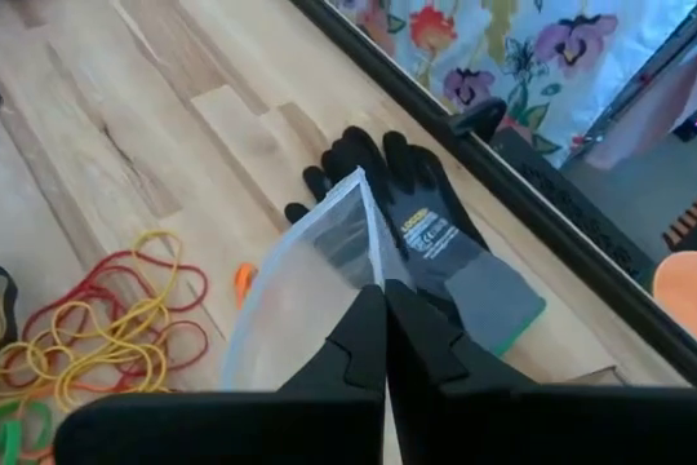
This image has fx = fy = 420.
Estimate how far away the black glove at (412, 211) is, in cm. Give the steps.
Physical size ≈ 21.7 cm
Edges: (336, 141), (531, 320)
Apparent size = √((531 − 336)² + (320 − 141)²) = 265 px
Distance from the camera = focal length × physical size / apparent size = 420 × 21.7 / 265 = 34.4 cm
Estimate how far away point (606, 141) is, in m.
1.540
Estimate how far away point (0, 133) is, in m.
0.355
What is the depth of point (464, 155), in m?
0.412
